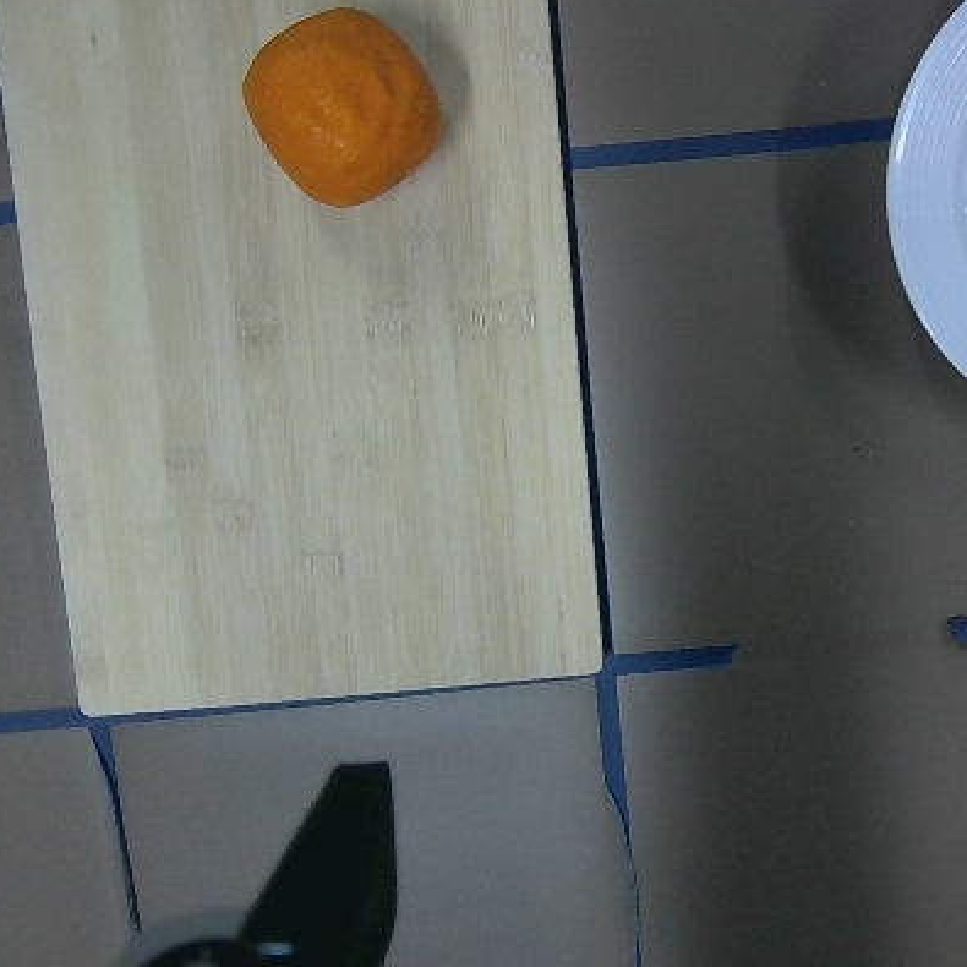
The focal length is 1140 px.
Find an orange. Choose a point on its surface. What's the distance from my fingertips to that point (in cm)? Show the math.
Where the fingertips would meet: at (728, 791), depth: about 16.0 cm
Orange: at (336, 91), depth: about 42.7 cm
Ahead = object depth - fingertip depth = 42.7 - 16.0 = 26.7 cm
Right of the fingertips: about -12.7 cm
Down from the fingertips: about -16.7 cm
Total distance = sqrt(ahead^2 + right^2 + down^2) = sqrt(26.7^2 + (-12.7)^2 + (-16.7)^2) = 34.0 cm
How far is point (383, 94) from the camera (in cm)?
43.4
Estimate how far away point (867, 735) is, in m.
0.545
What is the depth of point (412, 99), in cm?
44.3
